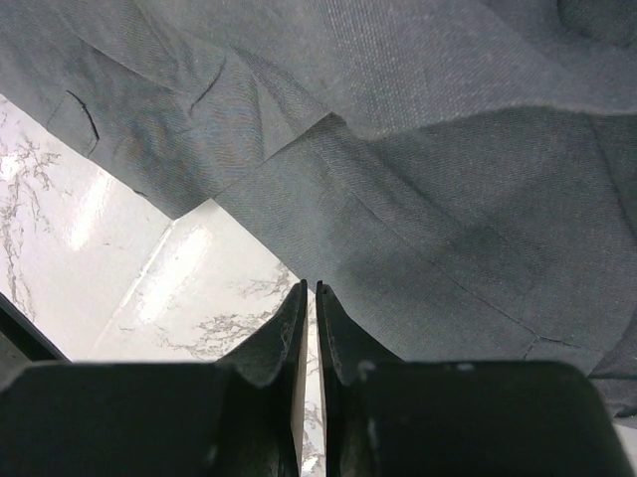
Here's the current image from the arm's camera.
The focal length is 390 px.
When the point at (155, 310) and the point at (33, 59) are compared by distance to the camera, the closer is the point at (33, 59).
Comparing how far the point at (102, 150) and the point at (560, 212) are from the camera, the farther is the point at (102, 150).
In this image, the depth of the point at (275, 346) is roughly 0.09 m.
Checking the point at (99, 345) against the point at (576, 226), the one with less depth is the point at (576, 226).
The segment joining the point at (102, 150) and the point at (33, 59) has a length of 0.05 m.
